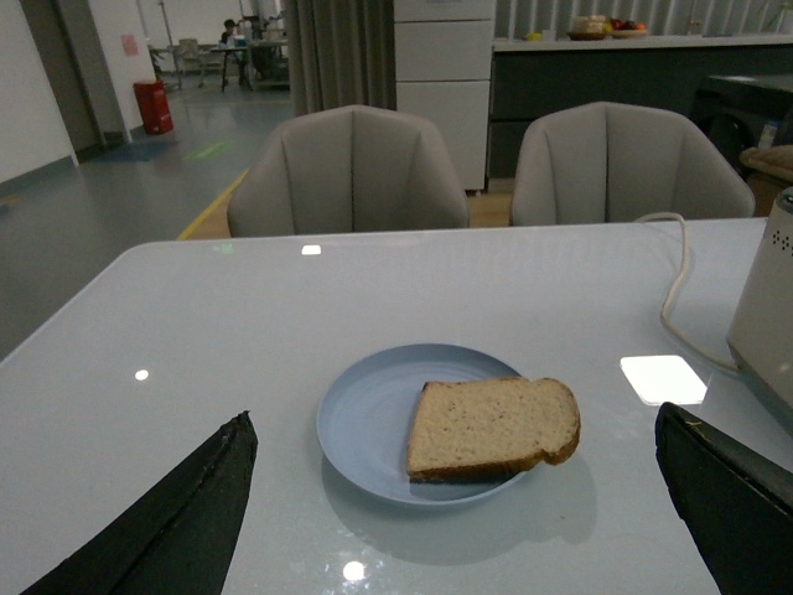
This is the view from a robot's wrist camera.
[request] up or down in the picture so the gripper points at the pale-blue plate near <367, 417>
[reply] Down.
[request] what's the side-to-side gap from the fingers to the pale-blue plate near <367, 417>
[reply] Left: 35 millimeters.
[request] Which side of the fingers is the bread near <490, 428> on, and how far over?
[reply] Right: 68 millimeters.
[request] What's the distance from my viewpoint to the bread near <490, 428>?
[reply] 402 millimeters.
